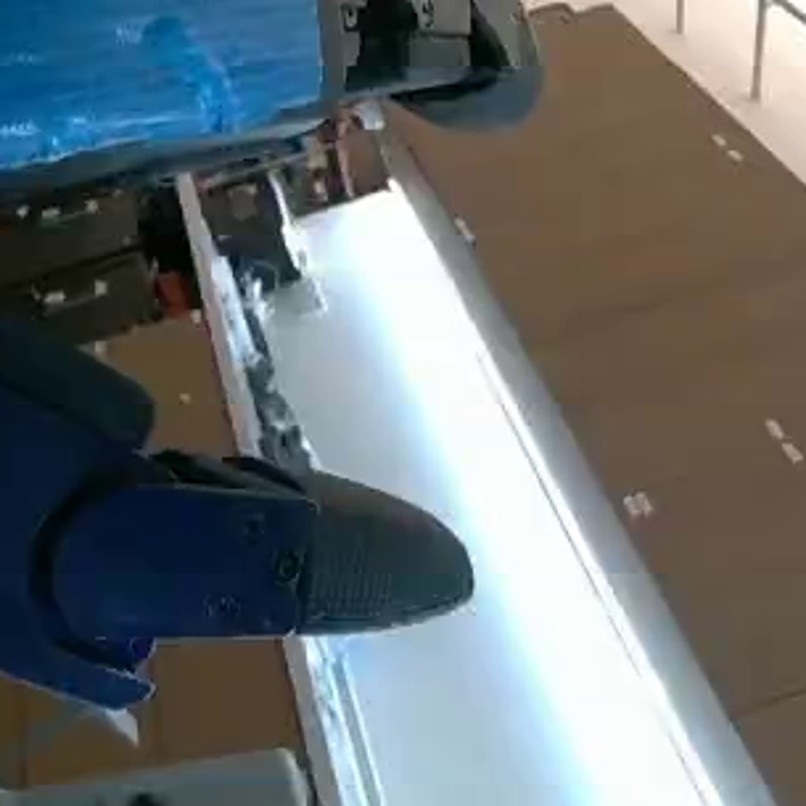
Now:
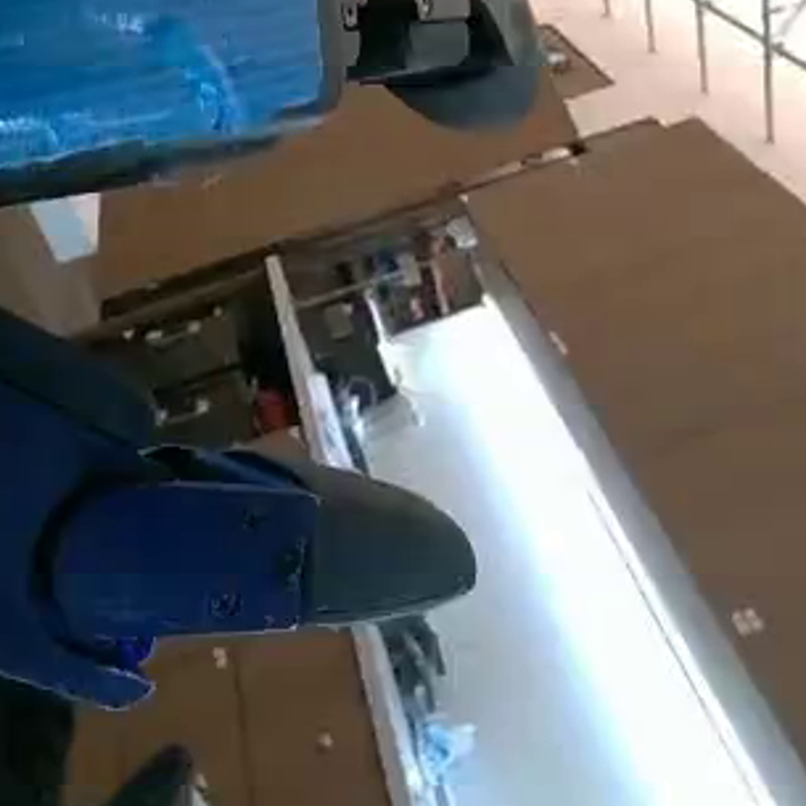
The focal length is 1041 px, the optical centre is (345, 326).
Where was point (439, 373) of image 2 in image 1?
[344, 259]
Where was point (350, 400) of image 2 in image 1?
[252, 283]
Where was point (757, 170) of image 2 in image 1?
[667, 63]
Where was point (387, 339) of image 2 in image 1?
[291, 223]
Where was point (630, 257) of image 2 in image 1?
[538, 145]
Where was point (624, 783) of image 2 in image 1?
[516, 658]
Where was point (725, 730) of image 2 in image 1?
[613, 608]
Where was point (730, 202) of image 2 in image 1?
[639, 92]
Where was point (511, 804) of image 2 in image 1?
[407, 679]
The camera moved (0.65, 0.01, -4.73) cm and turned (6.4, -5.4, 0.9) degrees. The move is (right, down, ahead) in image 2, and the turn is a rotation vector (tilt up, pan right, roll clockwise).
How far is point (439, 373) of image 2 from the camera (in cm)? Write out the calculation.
Match in image 1: (344, 259)
Lens distortion: small
With the camera's turn undone = (344, 259) rotated by (-6.4, 5.4, -0.9) degrees = (442, 375)
Parallax in x = 442 - 439 = 3 px, too small to triangulate
Depth: about 348.3 cm
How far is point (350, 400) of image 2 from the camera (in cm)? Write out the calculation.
Match in image 1: (252, 283)
Lens distortion: small
With the camera's turn undone = (252, 283) rotated by (-6.4, 5.4, -0.9) degrees = (351, 400)
Parallax in x = 351 - 350 = 1 px, too small to triangulate
Depth: about 339.1 cm
